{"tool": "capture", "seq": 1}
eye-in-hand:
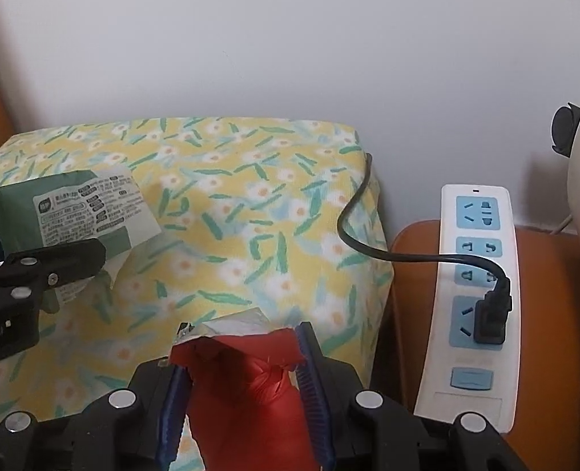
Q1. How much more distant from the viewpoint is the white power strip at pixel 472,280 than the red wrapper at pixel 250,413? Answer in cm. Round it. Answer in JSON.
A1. {"result_cm": 11}

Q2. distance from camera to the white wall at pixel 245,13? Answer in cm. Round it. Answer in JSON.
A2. {"result_cm": 26}

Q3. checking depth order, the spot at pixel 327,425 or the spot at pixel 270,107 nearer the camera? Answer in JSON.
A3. {"result": "spot at pixel 327,425"}

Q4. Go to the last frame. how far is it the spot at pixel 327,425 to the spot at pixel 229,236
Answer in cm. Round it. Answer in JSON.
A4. {"result_cm": 15}

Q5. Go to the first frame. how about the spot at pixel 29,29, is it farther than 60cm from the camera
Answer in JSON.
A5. {"result": false}

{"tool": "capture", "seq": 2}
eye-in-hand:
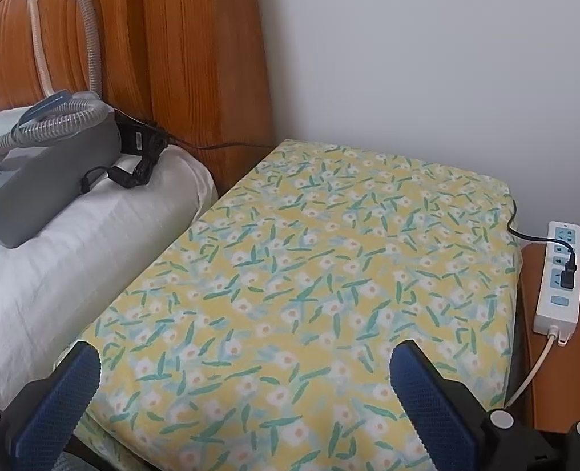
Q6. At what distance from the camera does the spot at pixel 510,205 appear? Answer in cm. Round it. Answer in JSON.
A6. {"result_cm": 44}

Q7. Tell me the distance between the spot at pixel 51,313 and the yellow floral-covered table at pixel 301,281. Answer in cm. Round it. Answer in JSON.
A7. {"result_cm": 27}

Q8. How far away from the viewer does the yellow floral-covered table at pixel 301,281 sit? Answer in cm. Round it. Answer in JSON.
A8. {"result_cm": 36}

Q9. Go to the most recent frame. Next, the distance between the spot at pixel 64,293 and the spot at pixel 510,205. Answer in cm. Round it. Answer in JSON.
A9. {"result_cm": 58}

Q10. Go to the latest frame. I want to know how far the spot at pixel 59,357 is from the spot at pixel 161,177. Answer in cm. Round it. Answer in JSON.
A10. {"result_cm": 27}

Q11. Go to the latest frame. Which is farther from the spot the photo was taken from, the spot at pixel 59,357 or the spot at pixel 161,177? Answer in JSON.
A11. {"result": "spot at pixel 161,177"}

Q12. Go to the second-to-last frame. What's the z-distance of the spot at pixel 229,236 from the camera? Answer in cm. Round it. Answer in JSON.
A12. {"result_cm": 21}

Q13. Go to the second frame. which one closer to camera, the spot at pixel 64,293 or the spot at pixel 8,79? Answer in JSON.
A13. {"result": "spot at pixel 64,293"}

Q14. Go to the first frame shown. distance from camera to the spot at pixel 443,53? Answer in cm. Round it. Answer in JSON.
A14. {"result_cm": 26}

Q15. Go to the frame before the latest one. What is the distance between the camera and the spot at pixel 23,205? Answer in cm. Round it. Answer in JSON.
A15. {"result_cm": 11}

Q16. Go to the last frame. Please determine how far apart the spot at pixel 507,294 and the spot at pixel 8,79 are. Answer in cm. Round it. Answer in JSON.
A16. {"result_cm": 105}

